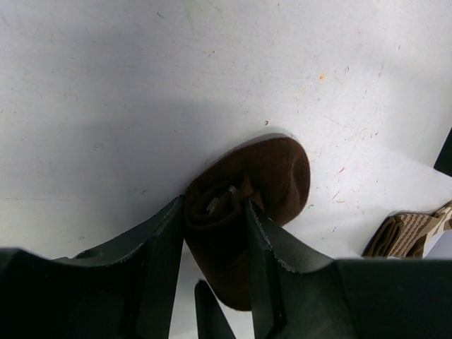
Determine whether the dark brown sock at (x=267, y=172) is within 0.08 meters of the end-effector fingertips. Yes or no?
yes
